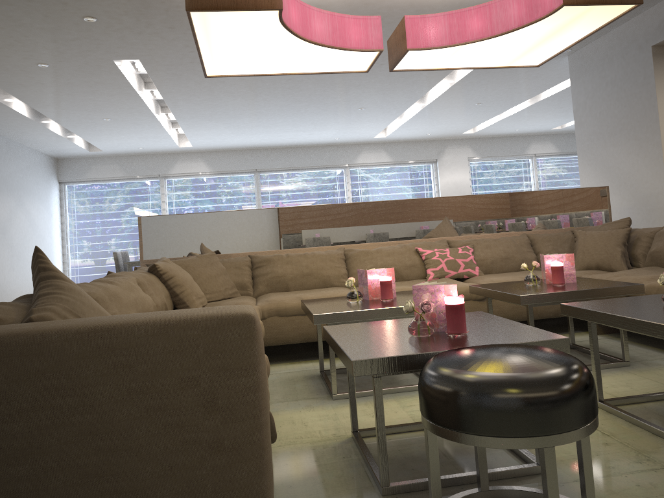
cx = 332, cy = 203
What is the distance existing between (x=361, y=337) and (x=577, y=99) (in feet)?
16.5

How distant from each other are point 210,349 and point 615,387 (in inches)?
83.7

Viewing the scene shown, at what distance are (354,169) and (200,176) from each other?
296 centimetres

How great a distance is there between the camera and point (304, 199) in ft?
35.9

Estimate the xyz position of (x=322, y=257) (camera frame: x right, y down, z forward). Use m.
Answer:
(-0.07, 0.38, 4.09)

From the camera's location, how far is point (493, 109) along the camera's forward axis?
8759 millimetres

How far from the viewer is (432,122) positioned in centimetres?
947

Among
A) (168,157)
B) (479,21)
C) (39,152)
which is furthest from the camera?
(168,157)

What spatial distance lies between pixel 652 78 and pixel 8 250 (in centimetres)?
809

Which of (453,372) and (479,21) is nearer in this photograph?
(453,372)

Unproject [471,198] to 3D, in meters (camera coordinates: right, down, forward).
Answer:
(1.12, -0.04, 4.58)

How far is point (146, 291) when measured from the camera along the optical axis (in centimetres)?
279

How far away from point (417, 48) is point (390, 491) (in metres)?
2.70

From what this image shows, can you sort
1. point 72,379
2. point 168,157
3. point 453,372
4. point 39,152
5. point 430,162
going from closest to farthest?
point 72,379, point 453,372, point 39,152, point 168,157, point 430,162

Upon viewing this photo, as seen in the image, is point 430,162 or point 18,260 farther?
point 430,162

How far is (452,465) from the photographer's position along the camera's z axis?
6.05ft

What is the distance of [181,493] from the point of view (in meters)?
1.11

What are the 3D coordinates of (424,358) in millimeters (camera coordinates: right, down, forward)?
(263, 442, 1634)

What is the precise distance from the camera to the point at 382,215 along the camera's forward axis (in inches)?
176

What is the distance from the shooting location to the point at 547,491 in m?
1.22

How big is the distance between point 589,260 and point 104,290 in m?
3.17

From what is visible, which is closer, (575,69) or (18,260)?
(575,69)

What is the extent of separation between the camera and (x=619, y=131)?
5384mm
